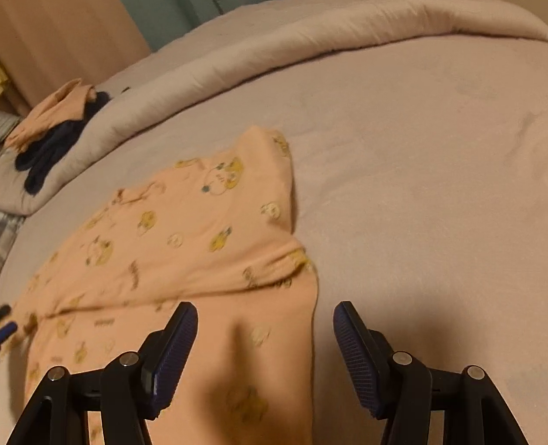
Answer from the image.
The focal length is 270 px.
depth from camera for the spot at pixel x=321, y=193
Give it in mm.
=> 198 mm.
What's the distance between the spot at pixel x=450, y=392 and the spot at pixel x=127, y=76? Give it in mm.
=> 912 mm.
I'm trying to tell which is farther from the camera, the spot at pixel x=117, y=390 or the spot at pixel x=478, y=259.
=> The spot at pixel x=478, y=259.
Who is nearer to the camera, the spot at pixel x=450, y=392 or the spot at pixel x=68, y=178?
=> The spot at pixel x=450, y=392.
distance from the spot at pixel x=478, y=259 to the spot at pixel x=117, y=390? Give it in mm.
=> 177 mm.
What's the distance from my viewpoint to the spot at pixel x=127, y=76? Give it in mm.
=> 655 mm.
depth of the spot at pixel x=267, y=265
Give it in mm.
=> 169 mm.
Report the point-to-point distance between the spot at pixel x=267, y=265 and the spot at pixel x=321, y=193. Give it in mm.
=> 67 mm.
